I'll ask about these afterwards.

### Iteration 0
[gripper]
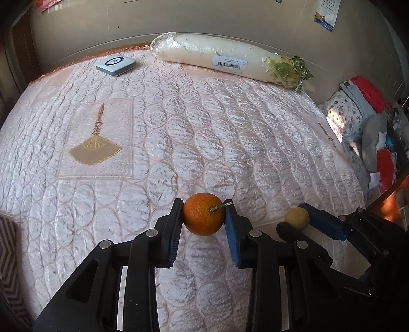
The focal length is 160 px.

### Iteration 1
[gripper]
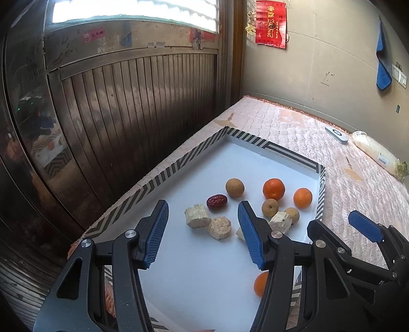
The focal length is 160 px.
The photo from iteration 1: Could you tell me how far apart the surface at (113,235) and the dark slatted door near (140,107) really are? approx. 11 inches
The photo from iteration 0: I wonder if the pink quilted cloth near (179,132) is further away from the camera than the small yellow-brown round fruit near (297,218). yes
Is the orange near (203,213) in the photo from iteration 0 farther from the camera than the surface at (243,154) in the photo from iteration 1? no
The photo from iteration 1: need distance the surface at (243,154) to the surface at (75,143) approx. 13 inches
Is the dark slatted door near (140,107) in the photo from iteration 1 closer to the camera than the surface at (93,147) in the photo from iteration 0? no
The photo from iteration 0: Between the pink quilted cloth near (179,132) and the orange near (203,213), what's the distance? approx. 4 inches
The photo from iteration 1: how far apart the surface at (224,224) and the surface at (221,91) approx. 27 inches
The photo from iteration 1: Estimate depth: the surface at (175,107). approx. 18 inches
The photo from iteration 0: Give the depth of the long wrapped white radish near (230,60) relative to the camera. approx. 9 inches
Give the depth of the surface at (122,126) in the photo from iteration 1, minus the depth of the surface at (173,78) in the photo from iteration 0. 3 inches
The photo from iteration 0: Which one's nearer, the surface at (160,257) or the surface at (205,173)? the surface at (160,257)
